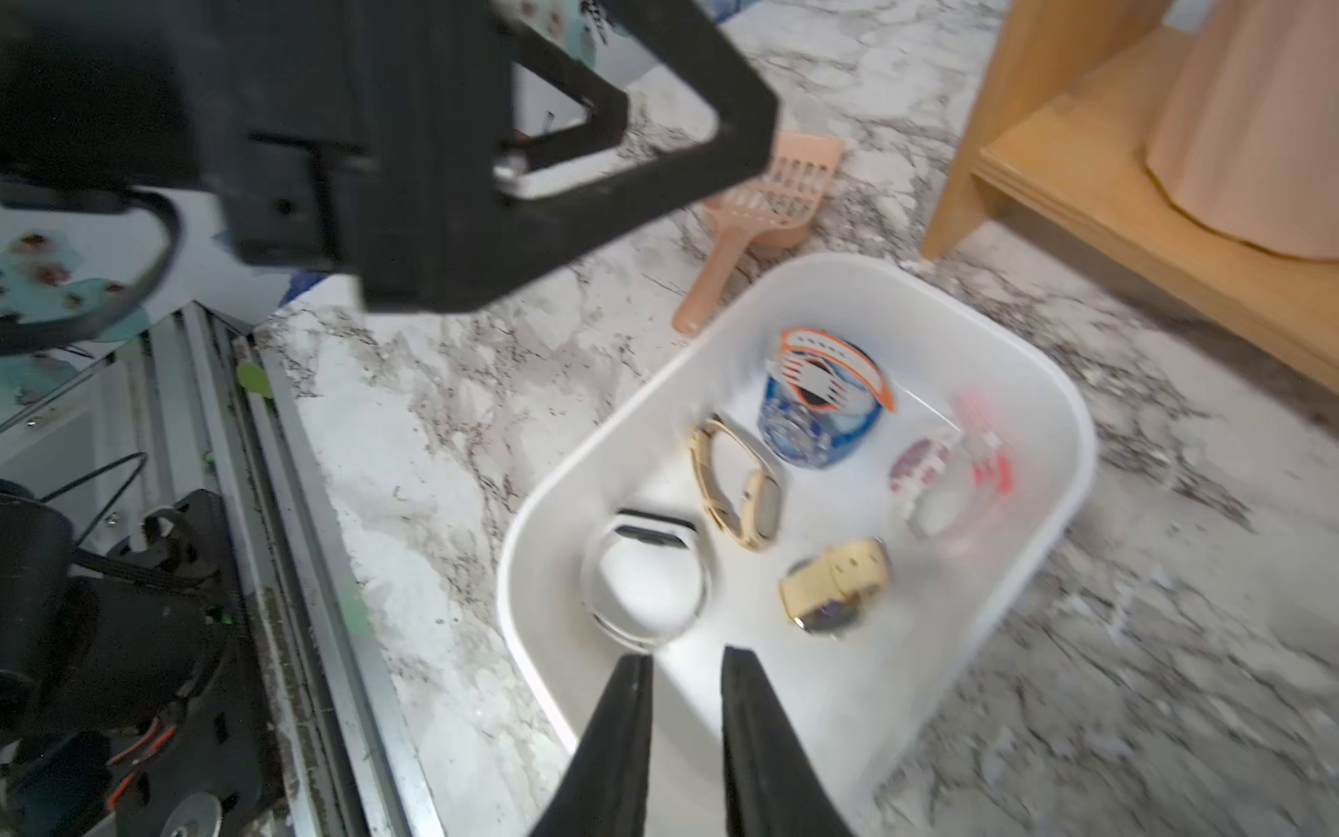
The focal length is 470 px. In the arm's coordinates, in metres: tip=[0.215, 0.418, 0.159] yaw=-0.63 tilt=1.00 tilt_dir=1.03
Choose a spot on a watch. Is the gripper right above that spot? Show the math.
Watch: pixel (653, 532)
Where the gripper would land: (716, 700)
Error right in the picture ≈ -0.030 m
Error up in the picture ≈ 0.071 m
Picture right, in the arm's axes = (cos(yaw), sin(yaw)) = (cos(-0.63), sin(-0.63)) = (0.808, -0.589)
Picture up, in the arm's axes = (-sin(yaw), cos(yaw)) = (0.589, 0.808)
Move = error right × picture right + error up × picture up = -0.030 × (0.808, -0.589) + 0.071 × (0.589, 0.808) = (0.018, 0.075) m
Goal = tip + move = (0.215, 0.418) + (0.018, 0.075) = (0.233, 0.493) m
Length of the move = √(0.018² + 0.075²) = 0.077 m
Lined up (within 0.02 m)? 0.077 ≥ 0.02, so no
